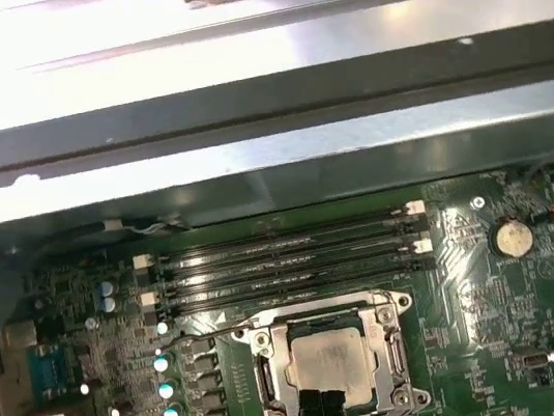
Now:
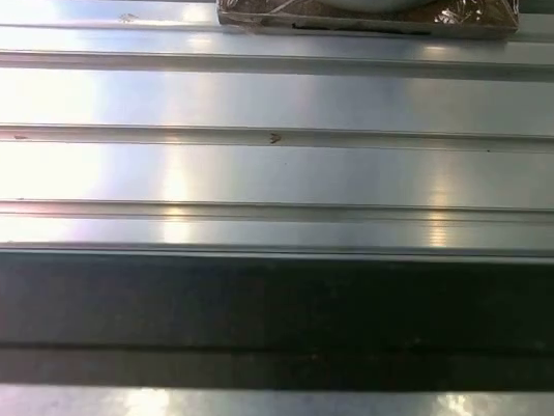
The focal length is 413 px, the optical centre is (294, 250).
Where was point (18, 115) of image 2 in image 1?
[40, 117]
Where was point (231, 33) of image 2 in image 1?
[195, 9]
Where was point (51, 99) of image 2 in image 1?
[63, 97]
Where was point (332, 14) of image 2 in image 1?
out of view
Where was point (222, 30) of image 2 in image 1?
[187, 8]
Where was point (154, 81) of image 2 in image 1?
[142, 63]
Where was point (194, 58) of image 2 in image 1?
[169, 37]
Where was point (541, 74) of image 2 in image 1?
out of view
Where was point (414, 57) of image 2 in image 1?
out of view
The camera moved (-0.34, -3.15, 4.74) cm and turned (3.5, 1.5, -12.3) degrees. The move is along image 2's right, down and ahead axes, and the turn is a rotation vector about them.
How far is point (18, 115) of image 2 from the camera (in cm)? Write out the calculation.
In image 1: (40, 117)
Lens distortion: small
Without the rotation = (40, 117) rotated by (-3.5, -1.5, 12.3) degrees = (62, 91)
Disparity in x = 62 - 18 = 44 px
Pixels from centre = 62 - 294 = -232 px
Depth = (focal length * move right - pixels from centre * move ahead) / disparity = (413 * (-0.34) - (-232) * 4.74) / 44 = (-140.42 - (-1099.68)) / 44 = 959.26 / 44 = 21.8 cm
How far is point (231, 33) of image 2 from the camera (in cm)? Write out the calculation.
In image 1: (195, 9)
Lens distortion: small
Without the rotation = (195, 9) rotated by (-3.5, -1.5, 12.3) degrees = (237, 24)
Disparity in y = 24 - 33 = -9 px, too small to triangulate
Estimated depth: about 22.0 cm
